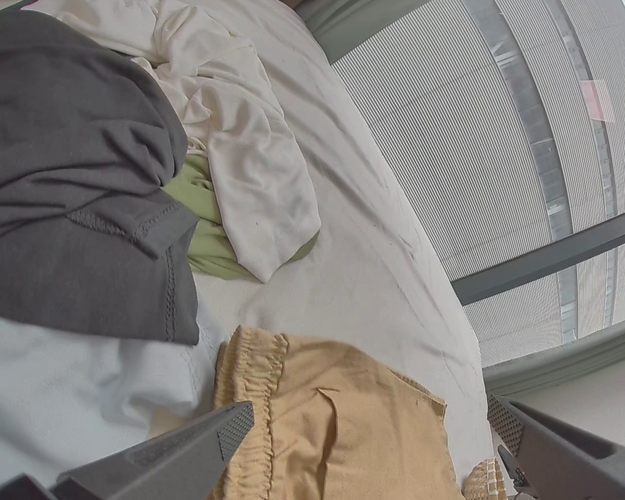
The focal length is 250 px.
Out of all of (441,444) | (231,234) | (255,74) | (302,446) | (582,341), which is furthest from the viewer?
(582,341)

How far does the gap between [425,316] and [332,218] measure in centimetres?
35.8

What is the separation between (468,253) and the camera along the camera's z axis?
4.018 feet

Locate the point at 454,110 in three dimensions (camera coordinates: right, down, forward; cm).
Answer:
(57.9, -62.5, 90.8)

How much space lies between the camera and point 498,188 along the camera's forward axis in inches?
39.48

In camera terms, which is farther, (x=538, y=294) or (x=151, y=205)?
(x=538, y=294)

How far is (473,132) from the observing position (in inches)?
36.49

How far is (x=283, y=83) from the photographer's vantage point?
1.381 feet

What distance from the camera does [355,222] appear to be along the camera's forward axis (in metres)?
0.430

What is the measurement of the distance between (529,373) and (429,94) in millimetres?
1828

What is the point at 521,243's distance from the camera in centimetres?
109.0

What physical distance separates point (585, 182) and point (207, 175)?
1596 millimetres

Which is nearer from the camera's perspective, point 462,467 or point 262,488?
point 262,488

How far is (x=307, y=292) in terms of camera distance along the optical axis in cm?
26.8

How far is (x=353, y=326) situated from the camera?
1.001 ft

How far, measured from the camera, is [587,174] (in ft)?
2.561

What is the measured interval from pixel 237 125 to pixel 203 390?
0.663 ft

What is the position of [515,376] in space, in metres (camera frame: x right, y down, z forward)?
(1.371, 0.862, 1.238)

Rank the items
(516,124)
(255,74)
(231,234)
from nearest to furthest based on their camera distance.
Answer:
1. (231,234)
2. (255,74)
3. (516,124)

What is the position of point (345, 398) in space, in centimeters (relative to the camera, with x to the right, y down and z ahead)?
(2.4, 12.5, 19.0)

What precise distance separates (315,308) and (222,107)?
0.691ft

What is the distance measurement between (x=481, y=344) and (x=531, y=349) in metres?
0.377

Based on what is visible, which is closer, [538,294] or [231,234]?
[231,234]
